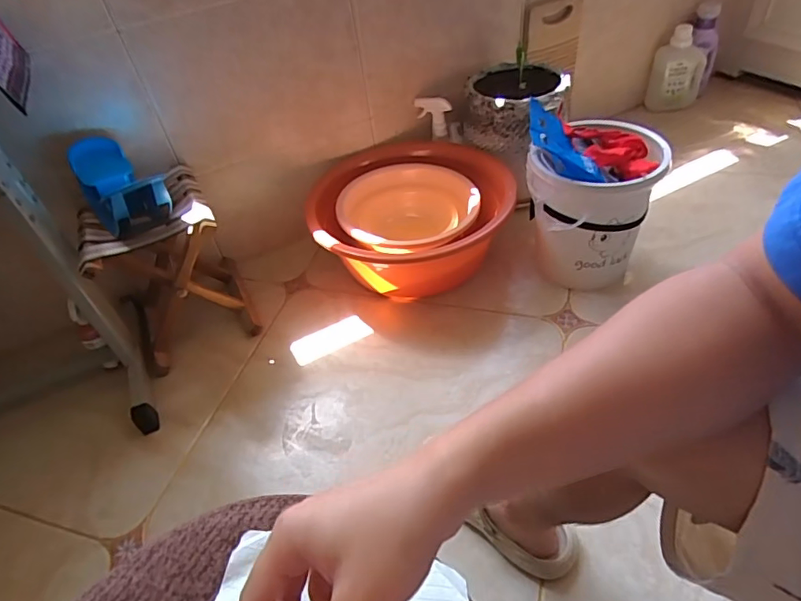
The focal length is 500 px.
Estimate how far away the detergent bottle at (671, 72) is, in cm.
157.6
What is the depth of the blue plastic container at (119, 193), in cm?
93.1
